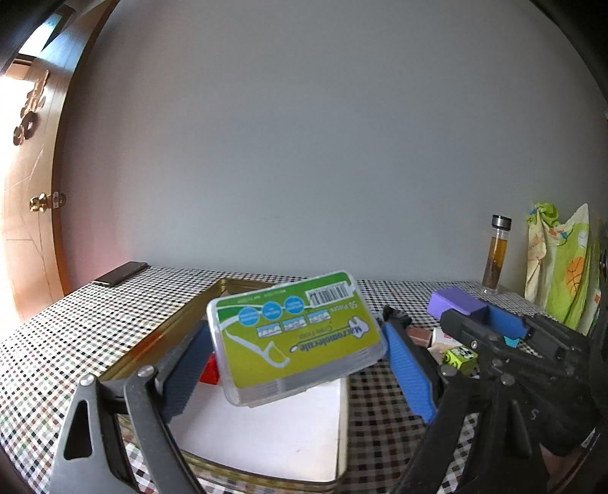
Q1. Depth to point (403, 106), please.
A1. Its depth is about 43.8 centimeters.

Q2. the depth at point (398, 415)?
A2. 16.8 centimeters from the camera.

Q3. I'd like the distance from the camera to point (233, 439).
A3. 13.6 centimeters, roughly.

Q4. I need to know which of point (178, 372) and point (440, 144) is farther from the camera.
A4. Point (440, 144) sits farther back.

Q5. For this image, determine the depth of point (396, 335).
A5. Maybe 9.3 centimeters.

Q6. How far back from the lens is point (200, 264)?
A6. Estimated at 55.5 centimeters.

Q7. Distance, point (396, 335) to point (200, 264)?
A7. Straight line: 54.6 centimeters.

